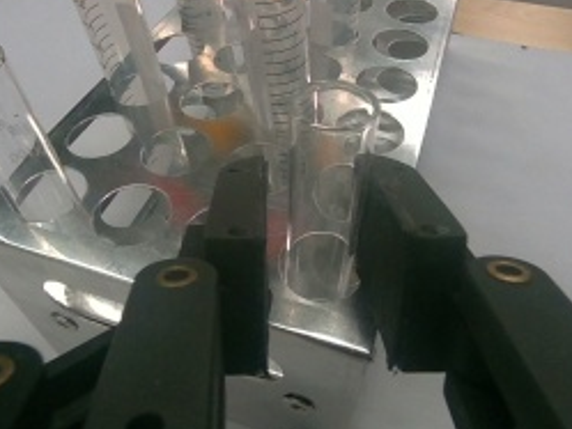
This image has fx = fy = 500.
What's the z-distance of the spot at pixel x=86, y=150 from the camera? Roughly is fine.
about 13 cm

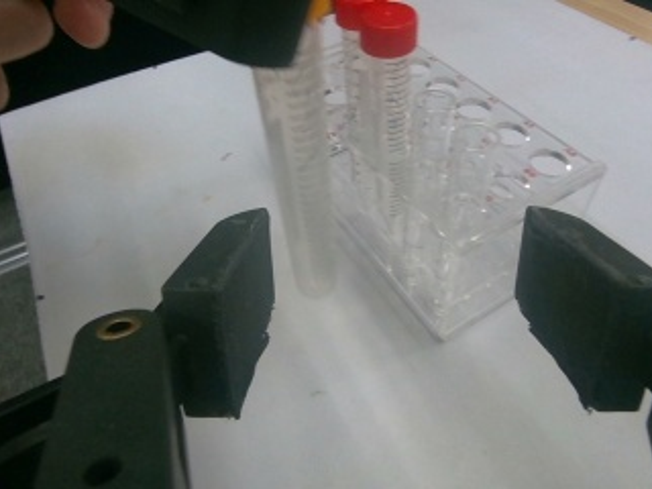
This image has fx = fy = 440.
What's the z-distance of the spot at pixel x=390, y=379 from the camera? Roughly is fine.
about 20 cm

